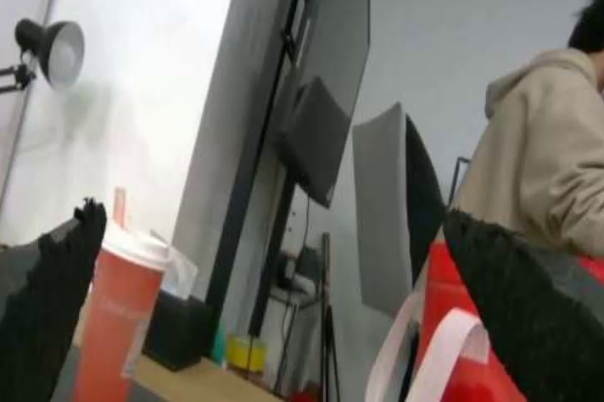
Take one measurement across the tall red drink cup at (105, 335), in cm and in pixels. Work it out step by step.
Physical span ≈ 6.6 cm
Opposite edges: (83, 329), (142, 346)
Span in the image = √((142 - 83)² + (346 - 329)²) = 61 px
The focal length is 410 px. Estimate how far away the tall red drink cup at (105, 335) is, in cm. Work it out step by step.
Depth = focal length · physical span / span in the image = 410 · 6.6 / 61 = 44.4 cm
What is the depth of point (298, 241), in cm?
281.8
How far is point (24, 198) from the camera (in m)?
1.10
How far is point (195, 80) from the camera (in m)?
0.96
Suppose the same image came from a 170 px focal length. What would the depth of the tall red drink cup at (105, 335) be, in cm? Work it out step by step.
Depth = focal length · physical span / span in the image = 170 · 6.6 / 61 = 18.4 cm
